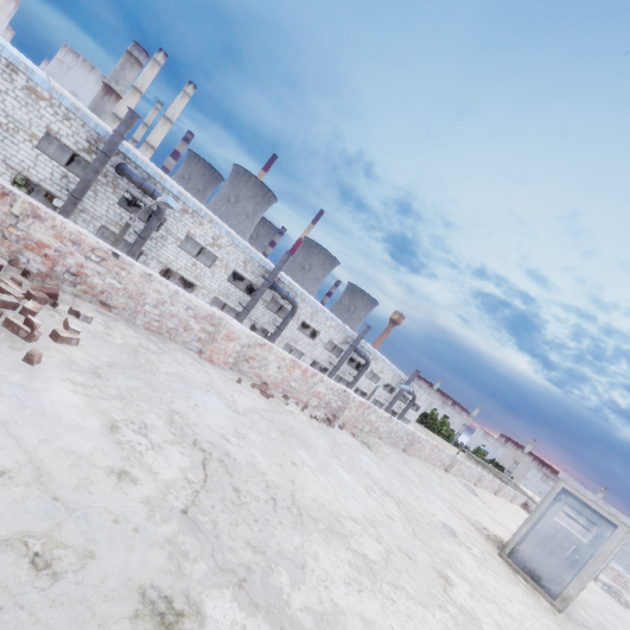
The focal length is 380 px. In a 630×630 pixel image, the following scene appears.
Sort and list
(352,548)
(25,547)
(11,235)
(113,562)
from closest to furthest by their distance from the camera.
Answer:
(25,547)
(113,562)
(352,548)
(11,235)

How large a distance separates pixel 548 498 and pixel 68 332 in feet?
32.1

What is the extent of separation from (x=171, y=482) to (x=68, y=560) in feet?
3.65

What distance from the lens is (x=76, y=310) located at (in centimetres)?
434

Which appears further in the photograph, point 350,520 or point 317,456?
point 317,456

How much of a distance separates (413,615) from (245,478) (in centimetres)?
208

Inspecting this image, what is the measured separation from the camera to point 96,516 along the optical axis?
82.2 inches

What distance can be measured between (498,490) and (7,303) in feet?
83.8

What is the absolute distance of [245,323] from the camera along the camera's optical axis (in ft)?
102

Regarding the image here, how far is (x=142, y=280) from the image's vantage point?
5449 millimetres

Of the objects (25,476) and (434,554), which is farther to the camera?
(434,554)

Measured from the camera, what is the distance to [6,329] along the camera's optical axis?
3.16 metres

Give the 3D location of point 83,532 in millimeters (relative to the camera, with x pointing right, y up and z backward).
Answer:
(-1270, -1190, -1942)

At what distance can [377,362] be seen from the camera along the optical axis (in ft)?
146

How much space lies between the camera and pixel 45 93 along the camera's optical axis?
60.1ft

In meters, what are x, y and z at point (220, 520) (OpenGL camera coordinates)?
(-0.75, -1.61, -2.85)

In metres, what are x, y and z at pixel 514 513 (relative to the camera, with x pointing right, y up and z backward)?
(10.58, -10.65, -20.53)

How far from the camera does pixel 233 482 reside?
349 cm

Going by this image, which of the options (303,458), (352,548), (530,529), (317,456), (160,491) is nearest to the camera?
(160,491)

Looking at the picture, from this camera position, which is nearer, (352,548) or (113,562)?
(113,562)

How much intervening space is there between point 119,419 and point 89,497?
40.2 inches

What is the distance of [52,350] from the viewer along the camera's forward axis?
3371 millimetres

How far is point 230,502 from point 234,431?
1468 millimetres
